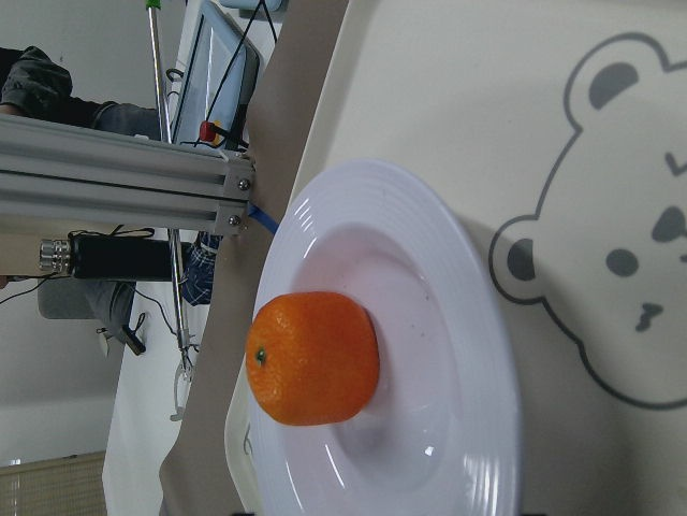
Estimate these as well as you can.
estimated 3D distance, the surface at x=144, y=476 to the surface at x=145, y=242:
551 mm.
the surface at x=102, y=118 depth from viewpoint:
1273 mm.
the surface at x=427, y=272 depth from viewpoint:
181 mm.
